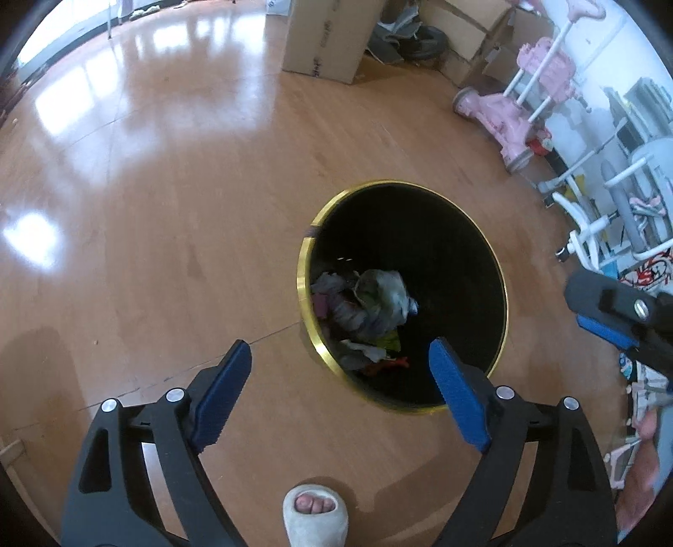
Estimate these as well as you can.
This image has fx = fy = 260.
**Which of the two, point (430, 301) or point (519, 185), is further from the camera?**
Point (519, 185).

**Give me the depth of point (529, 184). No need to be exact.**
34 inches.

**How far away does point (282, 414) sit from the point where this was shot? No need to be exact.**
15 inches.

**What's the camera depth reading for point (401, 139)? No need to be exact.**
27 inches.

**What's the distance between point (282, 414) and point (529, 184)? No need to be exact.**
48 inches.

